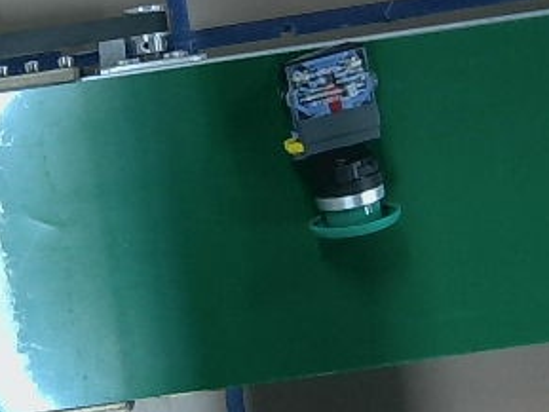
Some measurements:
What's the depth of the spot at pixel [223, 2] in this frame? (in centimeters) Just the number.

44.5

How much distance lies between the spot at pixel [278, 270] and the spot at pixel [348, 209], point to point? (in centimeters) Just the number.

4.3

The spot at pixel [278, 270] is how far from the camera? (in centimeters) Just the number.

40.1

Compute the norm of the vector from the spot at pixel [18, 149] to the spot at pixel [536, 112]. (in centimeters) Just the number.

22.7

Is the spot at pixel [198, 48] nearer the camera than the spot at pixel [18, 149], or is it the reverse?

spot at pixel [18, 149]

